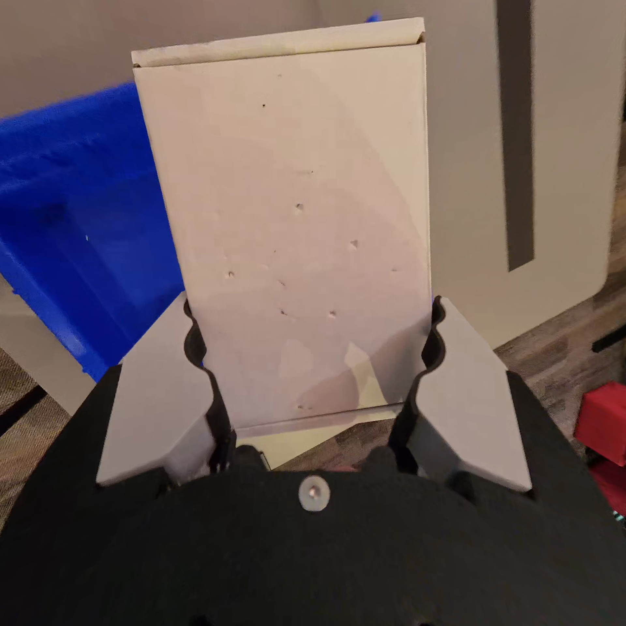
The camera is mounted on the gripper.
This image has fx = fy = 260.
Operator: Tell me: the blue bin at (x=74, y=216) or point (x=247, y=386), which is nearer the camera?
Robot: point (x=247, y=386)
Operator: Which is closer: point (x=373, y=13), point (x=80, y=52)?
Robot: point (x=80, y=52)
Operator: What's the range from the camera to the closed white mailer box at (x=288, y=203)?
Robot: 10.2 cm
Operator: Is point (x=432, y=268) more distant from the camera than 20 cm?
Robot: yes
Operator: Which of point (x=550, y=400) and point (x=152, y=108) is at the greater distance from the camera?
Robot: point (x=550, y=400)
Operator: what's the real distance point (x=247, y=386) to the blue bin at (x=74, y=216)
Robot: 23.6 cm
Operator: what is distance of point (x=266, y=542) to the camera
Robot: 4.3 cm
